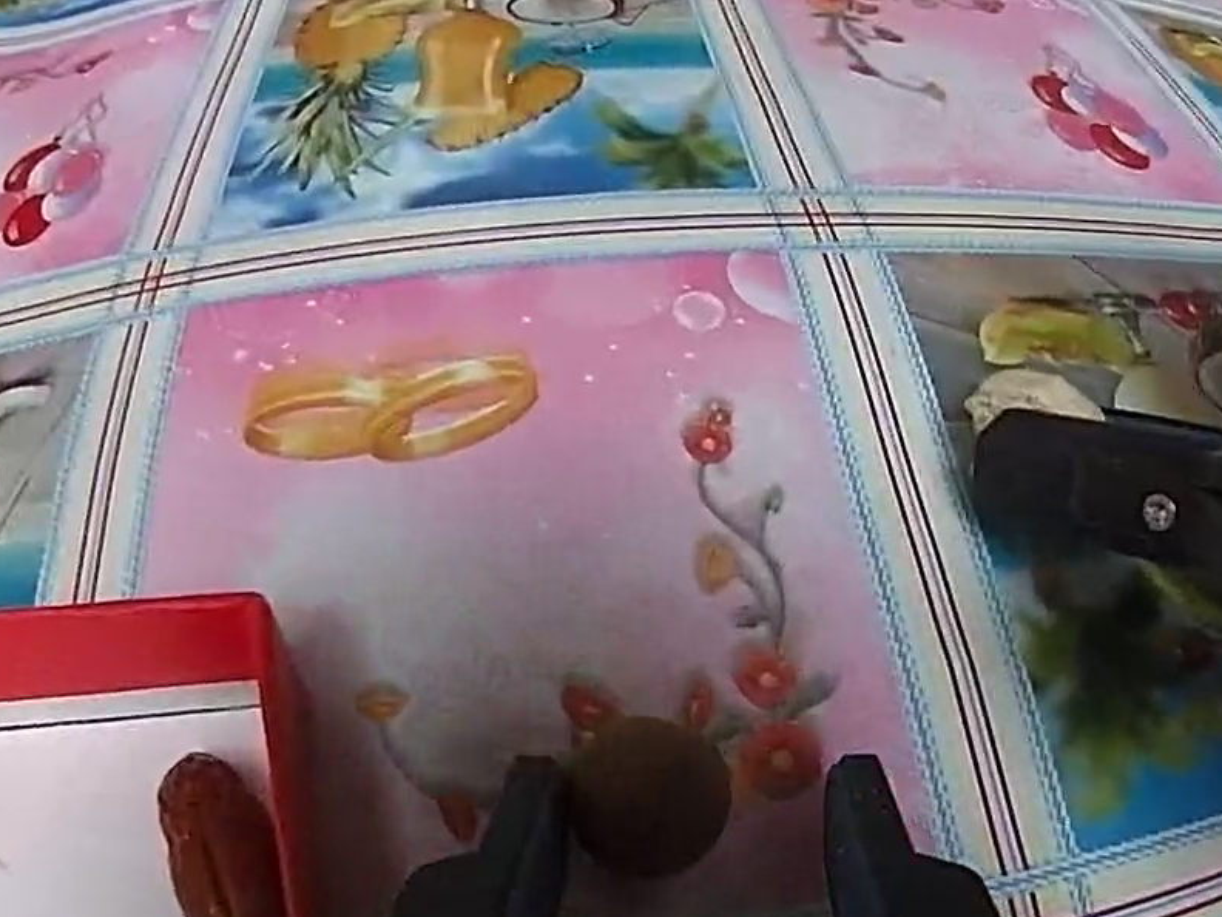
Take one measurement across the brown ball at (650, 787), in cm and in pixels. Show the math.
Actual span ≈ 2.2 cm
Opposite edges: (650, 718), (650, 877)
Span in pixels = 877 − 718 = 159 px
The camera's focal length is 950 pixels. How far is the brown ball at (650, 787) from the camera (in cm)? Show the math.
Depth = focal length × actual span ÷ span in pixels = 950 × 2.2 ÷ 159 = 13.1 cm
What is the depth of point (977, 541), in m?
0.161
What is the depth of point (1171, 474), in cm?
11.8
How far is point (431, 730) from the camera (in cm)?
13.6
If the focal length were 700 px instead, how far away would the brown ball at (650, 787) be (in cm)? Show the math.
Depth = focal length × actual span ÷ span in pixels = 700 × 2.2 ÷ 159 = 9.7 cm
